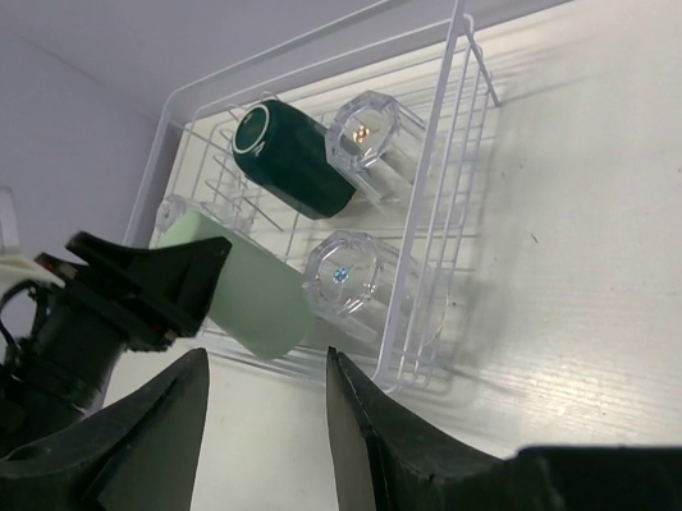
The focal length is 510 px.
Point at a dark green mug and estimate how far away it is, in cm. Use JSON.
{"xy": [279, 152], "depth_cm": 43.0}
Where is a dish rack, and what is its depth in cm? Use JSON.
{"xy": [442, 79], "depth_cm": 34.1}
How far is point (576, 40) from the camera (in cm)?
39.9
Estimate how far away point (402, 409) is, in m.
0.099
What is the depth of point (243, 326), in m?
0.410
